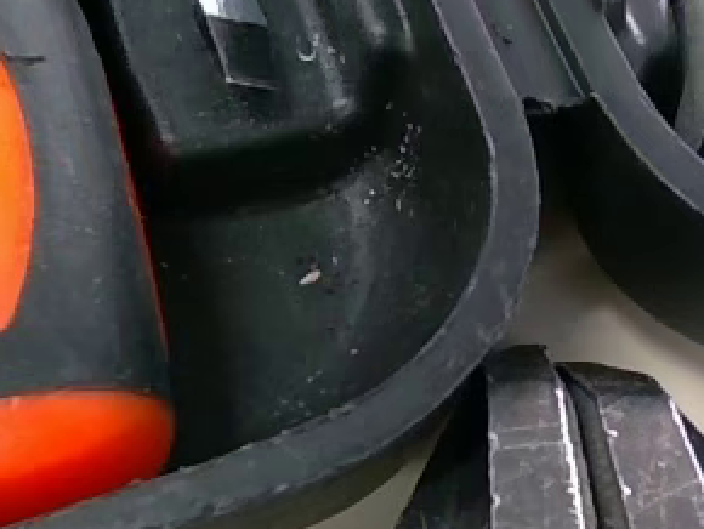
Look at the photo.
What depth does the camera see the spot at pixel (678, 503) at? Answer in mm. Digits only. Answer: 65
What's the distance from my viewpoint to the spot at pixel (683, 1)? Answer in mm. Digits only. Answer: 107
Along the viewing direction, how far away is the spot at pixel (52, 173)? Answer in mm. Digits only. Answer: 93
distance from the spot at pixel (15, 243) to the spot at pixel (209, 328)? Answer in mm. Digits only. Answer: 28
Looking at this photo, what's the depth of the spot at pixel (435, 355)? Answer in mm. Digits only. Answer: 76
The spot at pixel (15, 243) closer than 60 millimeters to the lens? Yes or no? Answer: no
